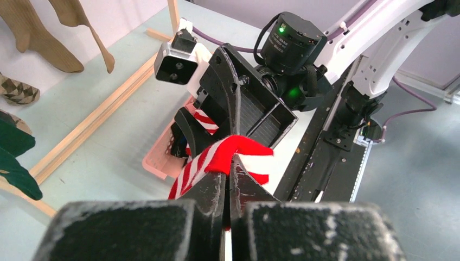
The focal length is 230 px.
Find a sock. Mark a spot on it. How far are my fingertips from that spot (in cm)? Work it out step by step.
Where the fingertips would meet: at (228, 159), depth ≈ 14.9 cm
Sock: at (36, 40), depth ≈ 56.8 cm
Forward = object depth − fingertip depth = 56.8 − 14.9 = 41.9 cm
Right of the fingertips ≈ -47.8 cm
Down from the fingertips ≈ -24.1 cm
Straight-line distance = √(forward² + right² + down²) = √(41.9² + (-47.8)² + (-24.1)²) = 68.0 cm
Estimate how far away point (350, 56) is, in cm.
31.9
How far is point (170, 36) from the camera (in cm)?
84.0
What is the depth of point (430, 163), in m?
0.598
